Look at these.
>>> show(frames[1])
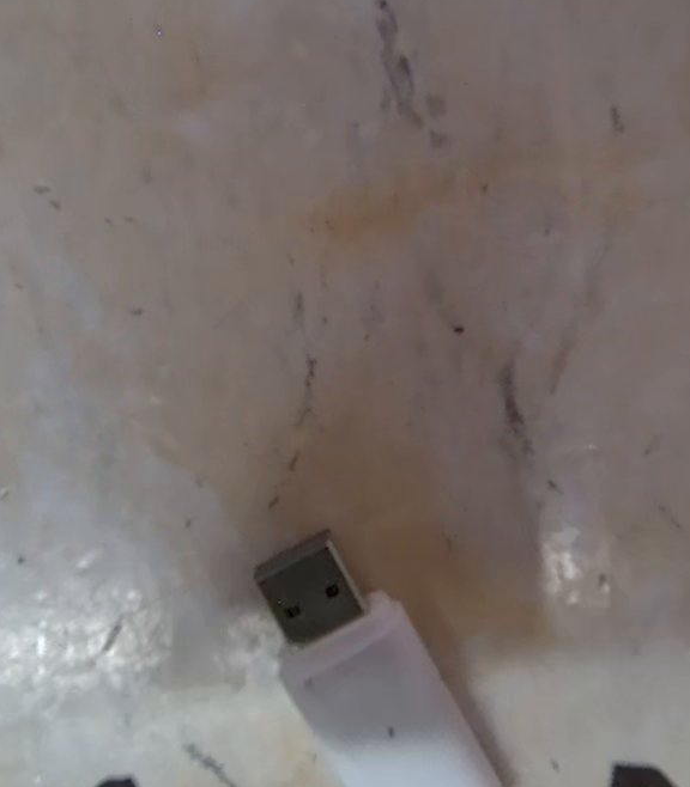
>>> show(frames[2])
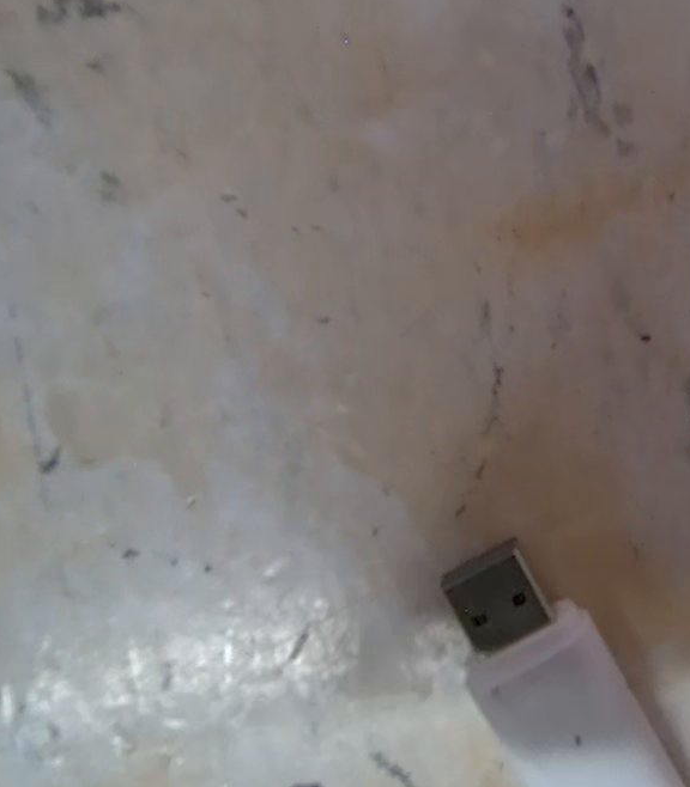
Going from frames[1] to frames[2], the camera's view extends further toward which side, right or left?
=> left
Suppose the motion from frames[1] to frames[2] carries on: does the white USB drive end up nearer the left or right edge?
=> right
